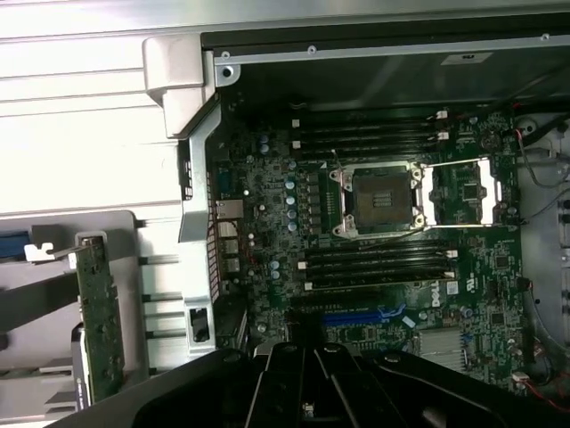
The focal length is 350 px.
Along the viewing direction, how far away is pixel <308, 272>? 0.346 metres
I'm trying to tell which is farther from the camera, pixel <342, 81> or pixel <157, 108>. pixel <157, 108>
Tell me if pixel <434, 61> is nearer to the camera than 0.1 metres. (yes/no) no
Compare the depth of pixel <79, 166> and pixel <465, 27>; which is closer to the camera? pixel <465, 27>
Estimate the distance that separates pixel <308, 272> and pixel <556, 109>. 0.317 metres
